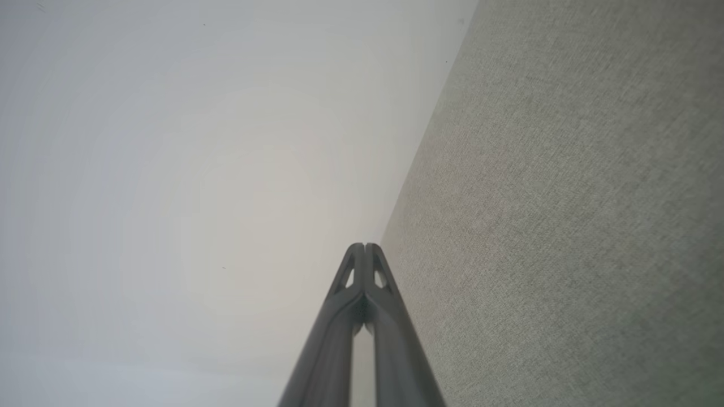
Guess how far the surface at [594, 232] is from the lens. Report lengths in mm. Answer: about 132 millimetres
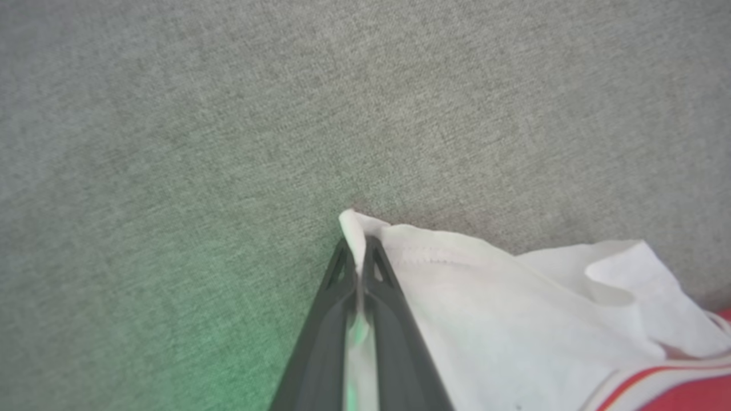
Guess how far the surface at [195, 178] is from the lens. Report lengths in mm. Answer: about 98 millimetres
